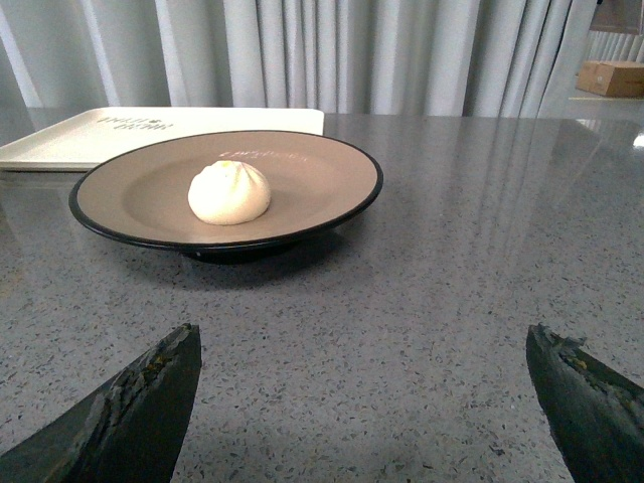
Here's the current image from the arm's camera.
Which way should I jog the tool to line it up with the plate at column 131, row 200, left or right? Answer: Looks like left.
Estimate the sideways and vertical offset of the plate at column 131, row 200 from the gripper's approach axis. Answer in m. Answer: Move the gripper 0.153m left and 0.052m down.
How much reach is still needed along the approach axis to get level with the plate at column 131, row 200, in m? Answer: 0.202m or so.
